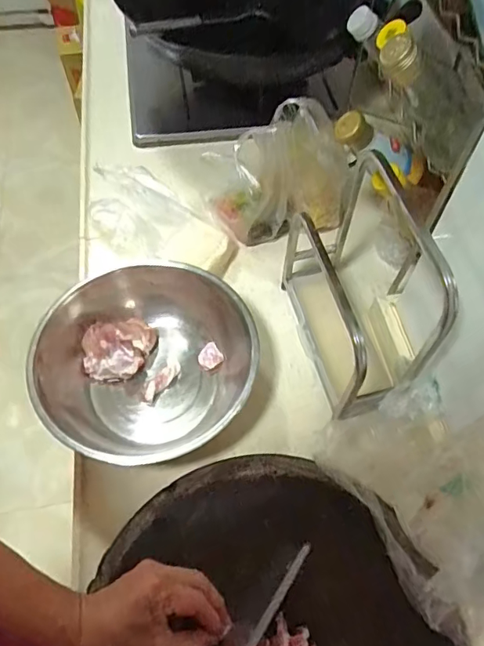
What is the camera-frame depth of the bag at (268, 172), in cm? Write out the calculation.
Edges: (280, 104), (280, 234)
True size parallel to the image plane: about 18.6 cm
Size in the image = 234 - 104 = 130 px
Focal length: about 490 px
Distance from the camera = focal length * true size / size in the image = 490 * 18.6 / 130 = 70.1 cm
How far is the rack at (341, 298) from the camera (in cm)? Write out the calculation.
Edges: (305, 213), (407, 382)
True size parallel to the image plane: about 22.7 cm
Size in the image = sqrt((407 - 305)^2 + (382 - 213)^2) = 197 px
Distance from the camera = focal length * true size / size in the image = 490 * 22.7 / 197 = 56.5 cm
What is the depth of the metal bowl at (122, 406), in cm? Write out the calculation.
Edges: (26, 361), (258, 361)
True size parallel to the image plane: about 28.8 cm
Size in the image = 258 - 26 = 232 px
Distance from the camera = focal length * true size / size in the image = 490 * 28.8 / 232 = 60.8 cm
